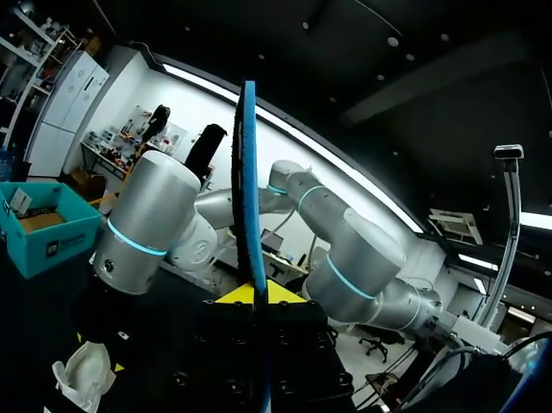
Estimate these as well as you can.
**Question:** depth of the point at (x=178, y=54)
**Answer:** Approximately 242.7 cm

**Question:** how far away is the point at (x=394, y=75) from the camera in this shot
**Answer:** Approximately 149.6 cm

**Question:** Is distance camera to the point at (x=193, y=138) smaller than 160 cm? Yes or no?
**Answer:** No

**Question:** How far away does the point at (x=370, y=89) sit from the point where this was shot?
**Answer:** Approximately 197.9 cm

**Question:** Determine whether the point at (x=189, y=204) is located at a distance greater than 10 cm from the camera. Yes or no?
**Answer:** Yes

